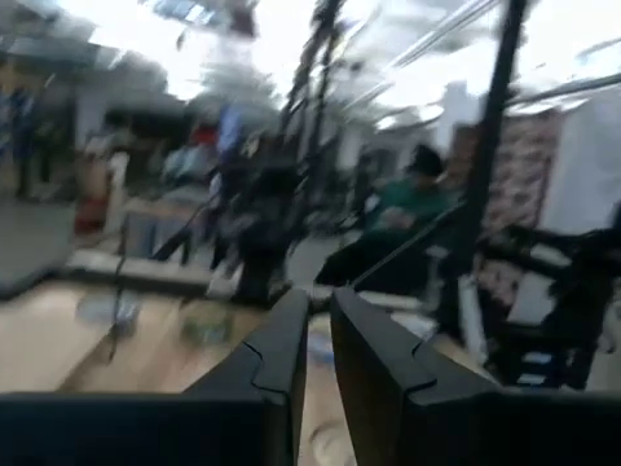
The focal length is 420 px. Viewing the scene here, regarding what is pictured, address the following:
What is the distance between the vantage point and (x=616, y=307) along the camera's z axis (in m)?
0.71

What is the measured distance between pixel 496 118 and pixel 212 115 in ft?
11.64

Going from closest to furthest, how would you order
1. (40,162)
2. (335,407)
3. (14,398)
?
(14,398) → (335,407) → (40,162)

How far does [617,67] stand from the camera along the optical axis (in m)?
3.18

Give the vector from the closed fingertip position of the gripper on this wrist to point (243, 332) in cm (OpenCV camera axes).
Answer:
(-10.5, 13.0, 52.1)

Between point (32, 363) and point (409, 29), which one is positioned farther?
point (409, 29)

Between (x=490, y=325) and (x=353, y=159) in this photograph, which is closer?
(x=490, y=325)

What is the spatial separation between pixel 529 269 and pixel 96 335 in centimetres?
77.0

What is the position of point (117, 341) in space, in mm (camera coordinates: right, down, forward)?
(-257, 143, 537)

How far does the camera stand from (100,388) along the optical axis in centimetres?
43.2

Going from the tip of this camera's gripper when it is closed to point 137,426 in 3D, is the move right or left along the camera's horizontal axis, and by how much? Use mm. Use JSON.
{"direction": "left", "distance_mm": 18}

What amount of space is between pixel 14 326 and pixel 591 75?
4.00m

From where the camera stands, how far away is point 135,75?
3885mm

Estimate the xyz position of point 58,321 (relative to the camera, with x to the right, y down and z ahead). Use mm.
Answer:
(-295, 104, 470)

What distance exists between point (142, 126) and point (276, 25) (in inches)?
61.75

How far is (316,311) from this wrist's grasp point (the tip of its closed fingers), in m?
0.65

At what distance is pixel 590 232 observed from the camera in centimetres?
69.5

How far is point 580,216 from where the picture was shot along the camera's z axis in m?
2.54

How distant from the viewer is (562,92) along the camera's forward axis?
11.352ft

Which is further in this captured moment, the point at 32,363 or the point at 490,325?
the point at 490,325

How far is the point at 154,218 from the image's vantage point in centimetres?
175.8

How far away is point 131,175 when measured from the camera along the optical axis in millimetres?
4022

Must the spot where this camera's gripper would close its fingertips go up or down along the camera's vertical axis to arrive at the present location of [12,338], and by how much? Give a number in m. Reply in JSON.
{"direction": "down", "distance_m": 0.090}

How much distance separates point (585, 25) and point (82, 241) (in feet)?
14.55

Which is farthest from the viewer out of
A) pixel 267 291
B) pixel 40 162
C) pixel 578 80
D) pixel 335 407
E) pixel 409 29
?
pixel 40 162

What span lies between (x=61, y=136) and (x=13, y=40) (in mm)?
961

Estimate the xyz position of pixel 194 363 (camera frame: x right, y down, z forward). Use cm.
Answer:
(-14.6, 16.3, 51.6)
